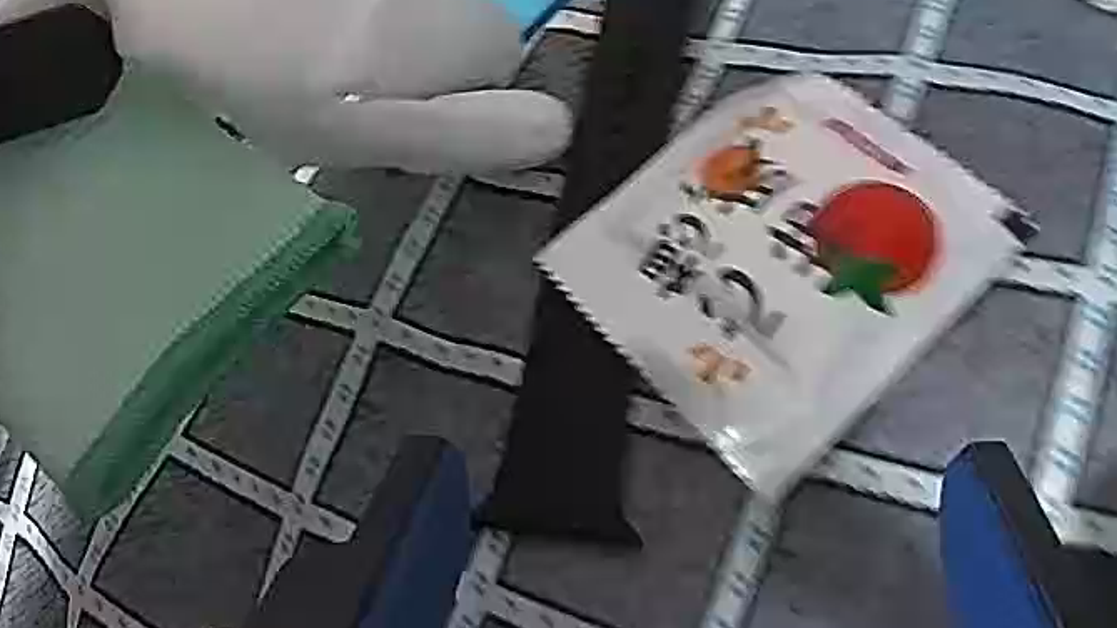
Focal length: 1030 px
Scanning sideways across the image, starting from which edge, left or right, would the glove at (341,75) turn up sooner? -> Left
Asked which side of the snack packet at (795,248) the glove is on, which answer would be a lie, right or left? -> Right
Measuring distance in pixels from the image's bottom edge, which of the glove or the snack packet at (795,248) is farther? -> The glove
